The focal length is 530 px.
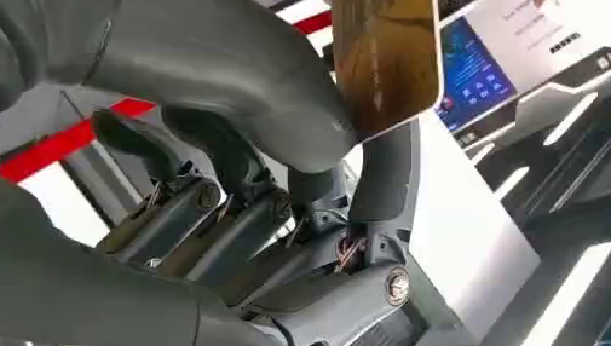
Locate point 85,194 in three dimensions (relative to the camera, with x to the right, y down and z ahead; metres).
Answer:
(-1.338, 0.130, 3.361)

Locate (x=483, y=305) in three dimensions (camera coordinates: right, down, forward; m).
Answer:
(1.275, 0.951, 3.632)

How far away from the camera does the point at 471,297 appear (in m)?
3.610

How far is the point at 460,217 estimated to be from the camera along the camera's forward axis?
3.790m

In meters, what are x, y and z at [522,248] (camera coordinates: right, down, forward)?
(1.716, 0.600, 3.984)

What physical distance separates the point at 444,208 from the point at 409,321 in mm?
986

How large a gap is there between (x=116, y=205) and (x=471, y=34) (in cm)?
721.4

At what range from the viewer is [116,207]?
11.334 feet

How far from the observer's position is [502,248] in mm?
3892

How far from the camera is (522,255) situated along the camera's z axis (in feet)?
12.991

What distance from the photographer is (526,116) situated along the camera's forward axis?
28.524 feet

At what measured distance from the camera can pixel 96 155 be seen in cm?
337.1

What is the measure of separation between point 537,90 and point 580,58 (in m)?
0.904

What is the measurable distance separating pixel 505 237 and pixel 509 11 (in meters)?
5.450

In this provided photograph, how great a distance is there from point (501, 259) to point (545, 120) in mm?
5458

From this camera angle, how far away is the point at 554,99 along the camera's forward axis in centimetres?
815.7

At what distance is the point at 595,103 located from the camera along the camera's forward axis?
7556 mm
